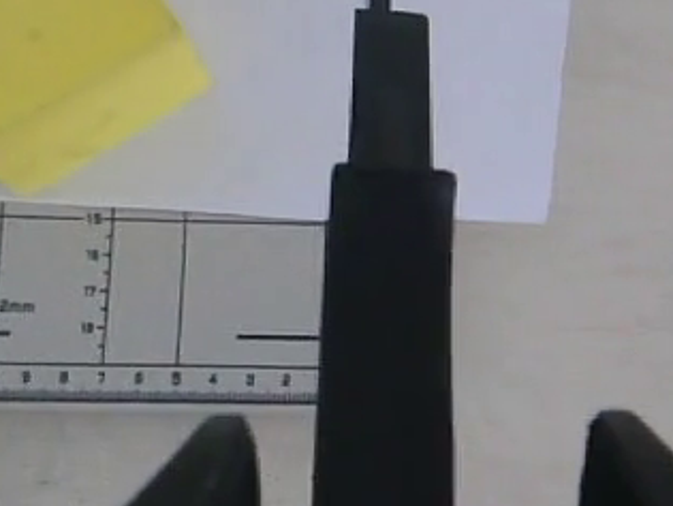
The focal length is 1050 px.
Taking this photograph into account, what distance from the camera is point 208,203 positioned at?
0.984ft

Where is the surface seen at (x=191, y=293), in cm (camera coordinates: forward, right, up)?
(29.9, -4.0, -1.1)

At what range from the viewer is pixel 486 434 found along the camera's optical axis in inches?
12.95

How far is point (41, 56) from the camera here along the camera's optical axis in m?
0.244

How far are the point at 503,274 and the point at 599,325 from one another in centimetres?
3.5

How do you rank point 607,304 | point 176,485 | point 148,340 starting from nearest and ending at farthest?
1. point 176,485
2. point 148,340
3. point 607,304

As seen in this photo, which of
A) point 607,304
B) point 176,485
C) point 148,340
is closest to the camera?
point 176,485

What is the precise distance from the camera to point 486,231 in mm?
335

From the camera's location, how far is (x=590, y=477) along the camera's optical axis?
0.363 feet

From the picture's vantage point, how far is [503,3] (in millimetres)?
339

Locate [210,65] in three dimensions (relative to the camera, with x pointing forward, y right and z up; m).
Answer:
(0.304, -0.036, 0.054)

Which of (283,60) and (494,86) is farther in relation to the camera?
(494,86)

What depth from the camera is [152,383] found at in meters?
0.297

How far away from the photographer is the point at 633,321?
330 millimetres

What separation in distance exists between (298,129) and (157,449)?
0.110 meters

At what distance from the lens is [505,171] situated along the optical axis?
0.335m

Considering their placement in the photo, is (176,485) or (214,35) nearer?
(176,485)

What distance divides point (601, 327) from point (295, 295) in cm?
10.2

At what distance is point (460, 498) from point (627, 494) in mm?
237

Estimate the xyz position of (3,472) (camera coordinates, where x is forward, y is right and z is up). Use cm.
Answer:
(33.4, -10.0, -6.6)

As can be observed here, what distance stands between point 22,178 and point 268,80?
2.81 inches

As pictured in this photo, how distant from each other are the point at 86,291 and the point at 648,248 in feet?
0.565

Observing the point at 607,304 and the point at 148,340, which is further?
the point at 607,304
